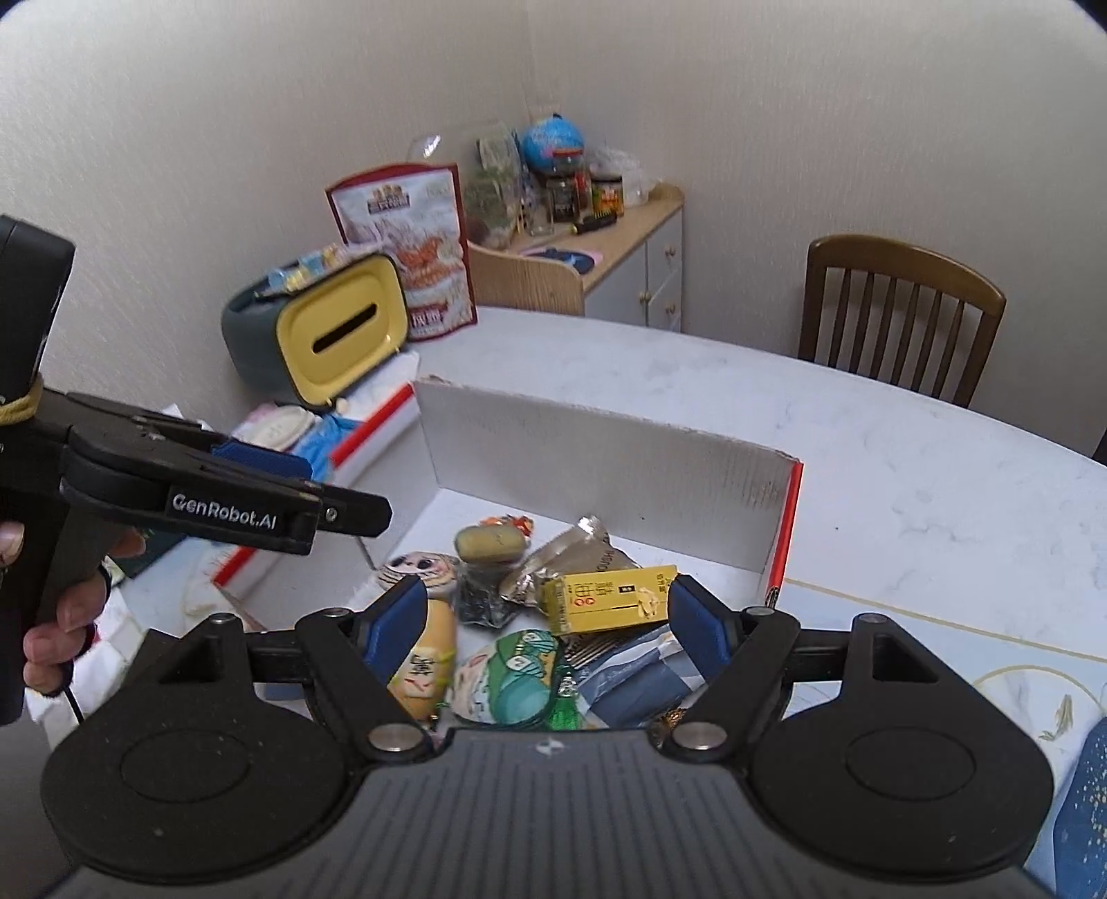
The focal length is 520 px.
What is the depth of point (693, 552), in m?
0.35
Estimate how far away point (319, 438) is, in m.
0.46
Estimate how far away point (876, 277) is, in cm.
87.2
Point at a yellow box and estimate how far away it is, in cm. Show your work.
Location: (605, 600)
Edges: (608, 571), (614, 628)
Apparent size = √((614 - 608)² + (628 - 571)²) = 57 px
Actual size ≈ 3.1 cm
Distance = focal length × actual size / apparent size = 520 × 3.1 / 57 = 28.3 cm
